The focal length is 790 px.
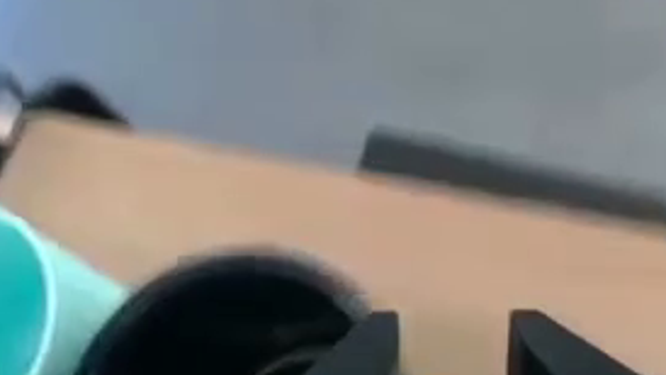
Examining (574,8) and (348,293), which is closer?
(348,293)

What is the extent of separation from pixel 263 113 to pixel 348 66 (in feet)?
0.618

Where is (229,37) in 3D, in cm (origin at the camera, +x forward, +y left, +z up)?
(166.3, 21.0, 30.9)

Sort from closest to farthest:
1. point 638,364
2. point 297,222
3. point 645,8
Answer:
point 638,364, point 297,222, point 645,8

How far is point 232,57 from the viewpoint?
1.638 meters

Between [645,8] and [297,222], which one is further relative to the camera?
[645,8]

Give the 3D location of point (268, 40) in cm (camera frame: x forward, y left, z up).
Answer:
(163.3, 12.7, 29.9)

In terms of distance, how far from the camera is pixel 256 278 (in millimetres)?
244

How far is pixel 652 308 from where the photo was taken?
0.288 m

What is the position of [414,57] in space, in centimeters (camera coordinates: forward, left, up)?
(151.5, -15.9, 24.9)

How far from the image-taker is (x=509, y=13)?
4.934 ft

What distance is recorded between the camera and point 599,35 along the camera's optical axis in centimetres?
143.5

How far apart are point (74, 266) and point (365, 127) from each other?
122.1cm

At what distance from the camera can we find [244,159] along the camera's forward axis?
361 mm

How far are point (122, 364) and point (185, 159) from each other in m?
0.140

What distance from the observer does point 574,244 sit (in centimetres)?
30.5

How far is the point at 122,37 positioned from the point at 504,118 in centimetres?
85.4

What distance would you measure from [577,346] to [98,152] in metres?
0.326

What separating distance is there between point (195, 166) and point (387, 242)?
0.100m

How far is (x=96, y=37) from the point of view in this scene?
1763 millimetres

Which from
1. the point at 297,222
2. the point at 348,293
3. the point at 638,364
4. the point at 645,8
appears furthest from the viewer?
the point at 645,8

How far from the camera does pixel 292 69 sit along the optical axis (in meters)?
1.582

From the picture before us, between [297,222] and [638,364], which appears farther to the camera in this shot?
[297,222]
